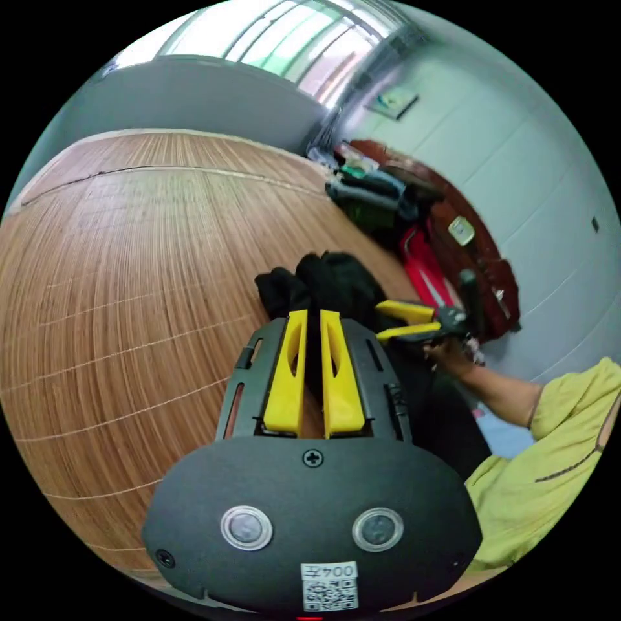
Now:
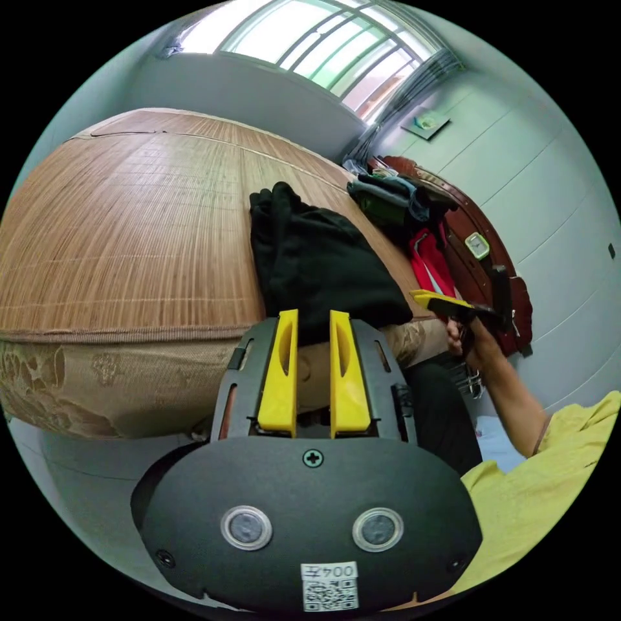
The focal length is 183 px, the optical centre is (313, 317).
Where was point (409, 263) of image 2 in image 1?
[401, 265]
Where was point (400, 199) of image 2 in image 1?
[390, 201]
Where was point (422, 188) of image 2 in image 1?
[410, 186]
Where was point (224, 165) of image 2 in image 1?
[193, 212]
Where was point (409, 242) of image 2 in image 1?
[399, 243]
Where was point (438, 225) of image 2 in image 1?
[426, 220]
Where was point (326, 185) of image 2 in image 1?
[308, 196]
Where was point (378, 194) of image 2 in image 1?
[367, 200]
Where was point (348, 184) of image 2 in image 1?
[327, 186]
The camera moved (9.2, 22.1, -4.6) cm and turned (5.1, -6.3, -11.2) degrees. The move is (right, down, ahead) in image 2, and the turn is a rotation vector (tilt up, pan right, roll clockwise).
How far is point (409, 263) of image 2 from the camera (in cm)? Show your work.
Same point in image 1: (401, 265)
Lens distortion: too large to triangulate
Depth by eye ≈ 89.5 cm
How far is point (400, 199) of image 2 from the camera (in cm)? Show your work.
Same point in image 1: (390, 201)
Lens distortion: too large to triangulate
Depth by eye ≈ 80.2 cm
